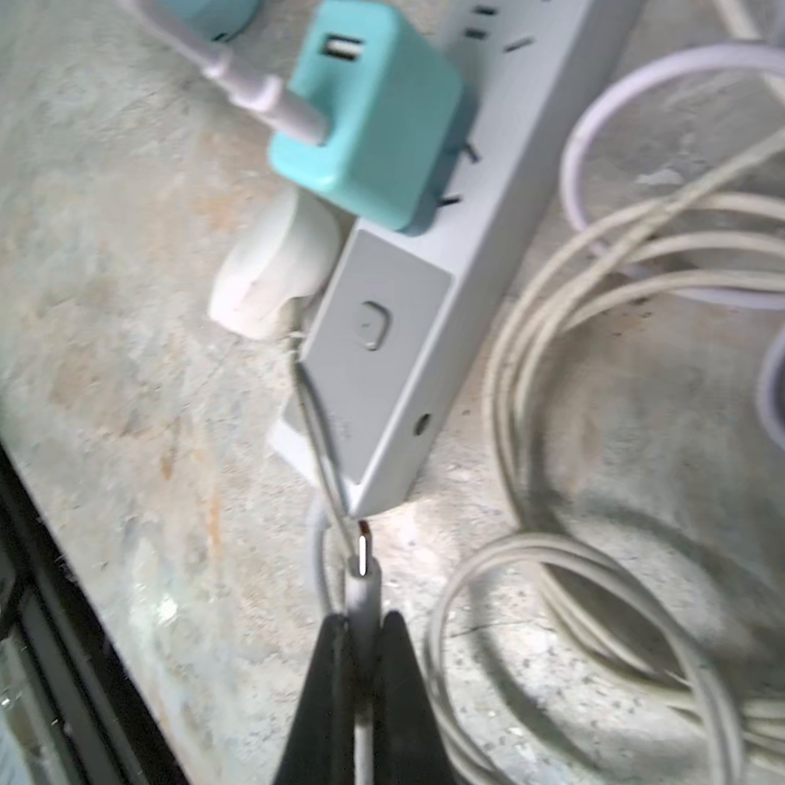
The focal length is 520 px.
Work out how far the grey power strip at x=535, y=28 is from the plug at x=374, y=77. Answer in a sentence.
The grey power strip at x=535, y=28 and the plug at x=374, y=77 are 56 mm apart.
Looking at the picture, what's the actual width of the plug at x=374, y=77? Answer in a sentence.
To grasp the plug at x=374, y=77, the gripper must open about 49 mm.
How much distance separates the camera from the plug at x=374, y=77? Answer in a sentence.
The plug at x=374, y=77 appears at a camera distance of 114 mm.
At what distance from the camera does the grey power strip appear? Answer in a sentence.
The estimated depth of the grey power strip from the camera is 139 mm.
